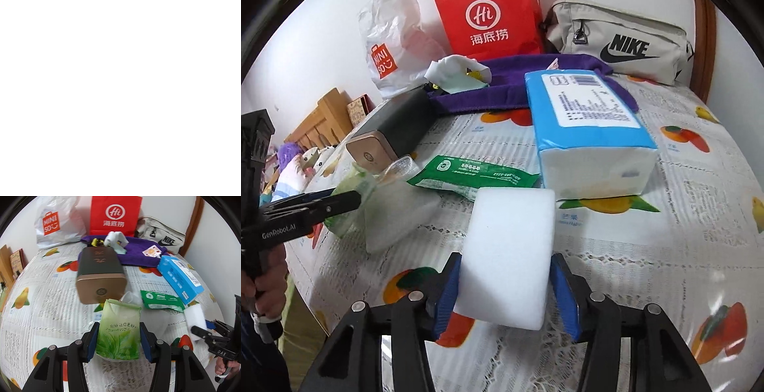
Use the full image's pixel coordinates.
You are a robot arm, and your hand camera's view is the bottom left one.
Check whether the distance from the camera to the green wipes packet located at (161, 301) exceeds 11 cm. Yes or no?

Yes.

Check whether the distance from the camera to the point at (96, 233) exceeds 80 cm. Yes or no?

No.

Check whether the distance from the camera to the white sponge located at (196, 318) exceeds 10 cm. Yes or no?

Yes.

